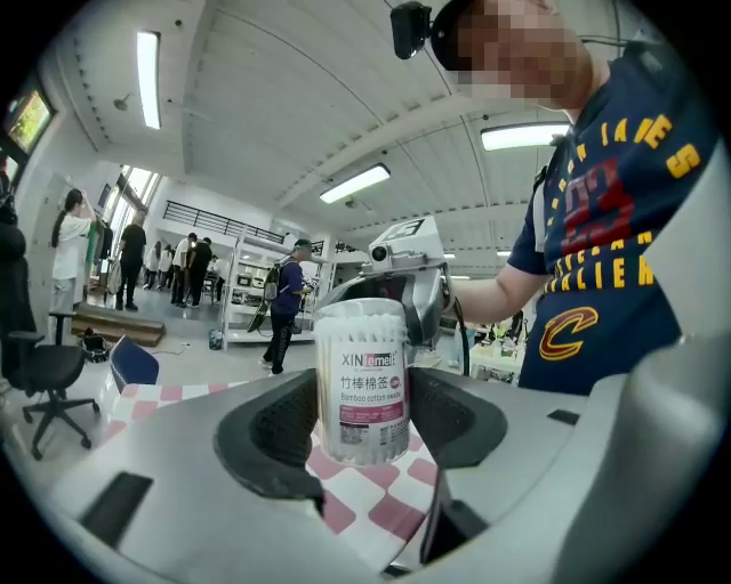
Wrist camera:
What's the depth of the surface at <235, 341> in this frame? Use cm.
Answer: 259.5
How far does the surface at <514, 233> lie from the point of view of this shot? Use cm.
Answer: 294.1
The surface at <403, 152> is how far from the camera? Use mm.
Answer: 1727
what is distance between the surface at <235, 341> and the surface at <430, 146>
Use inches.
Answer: 161.6
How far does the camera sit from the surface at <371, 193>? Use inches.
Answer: 107.9
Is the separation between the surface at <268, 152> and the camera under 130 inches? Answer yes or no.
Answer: Yes
